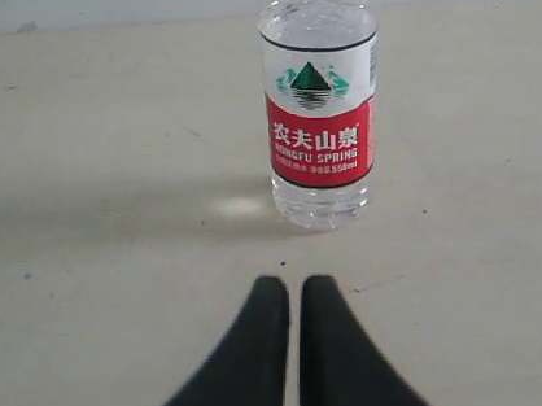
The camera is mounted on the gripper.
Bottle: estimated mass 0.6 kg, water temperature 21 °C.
Camera-to-point (358, 258) range?
=> approx. 373 mm
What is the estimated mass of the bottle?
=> 0.6 kg
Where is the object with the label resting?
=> The bottle is standing on a pale, flat surface.
Please tell me the depth of the bottle at (320, 99) as seen from the camera.
=> approx. 334 mm
Guess how far point (525, 56) is from the lens.
=> approx. 545 mm
Does point (418, 86) appear closer to the camera than point (367, 298) in this picture? Write 1 for yes and 0 for no.
=> 0
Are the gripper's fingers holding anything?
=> No, they are empty.
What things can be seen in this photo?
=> A water bottle, dark gripper fingers, a pale surface
